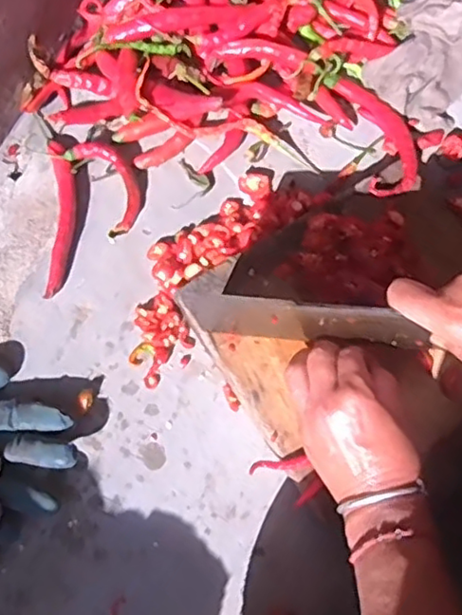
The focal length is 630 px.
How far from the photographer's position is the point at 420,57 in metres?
0.596

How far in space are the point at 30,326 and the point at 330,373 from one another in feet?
0.840

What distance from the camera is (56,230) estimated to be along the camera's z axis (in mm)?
560

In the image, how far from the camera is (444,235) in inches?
21.60

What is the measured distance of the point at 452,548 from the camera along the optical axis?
0.703 m

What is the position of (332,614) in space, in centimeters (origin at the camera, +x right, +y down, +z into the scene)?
(7.2, 21.8, 45.8)

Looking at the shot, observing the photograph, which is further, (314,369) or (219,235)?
(219,235)

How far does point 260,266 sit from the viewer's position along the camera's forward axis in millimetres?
519

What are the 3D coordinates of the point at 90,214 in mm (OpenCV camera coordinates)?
(-128, -84, 563)

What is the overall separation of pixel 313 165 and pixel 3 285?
30.3cm

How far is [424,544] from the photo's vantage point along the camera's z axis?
37.8cm

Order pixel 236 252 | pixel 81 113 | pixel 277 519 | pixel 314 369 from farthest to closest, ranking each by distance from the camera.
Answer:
pixel 81 113, pixel 236 252, pixel 277 519, pixel 314 369

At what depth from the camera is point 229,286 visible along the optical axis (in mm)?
512

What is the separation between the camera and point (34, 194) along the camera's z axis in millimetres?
570

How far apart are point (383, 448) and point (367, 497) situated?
3.3 cm

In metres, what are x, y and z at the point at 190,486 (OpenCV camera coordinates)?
(-0.032, 0.137, 0.487)

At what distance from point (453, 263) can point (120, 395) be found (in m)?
0.300

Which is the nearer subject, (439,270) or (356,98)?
(439,270)

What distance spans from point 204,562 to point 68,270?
26.1cm

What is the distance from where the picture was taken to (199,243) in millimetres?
540

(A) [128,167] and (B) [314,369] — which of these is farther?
(A) [128,167]

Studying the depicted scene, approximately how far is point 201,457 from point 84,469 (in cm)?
9.1

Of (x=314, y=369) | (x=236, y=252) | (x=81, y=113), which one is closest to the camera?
(x=314, y=369)
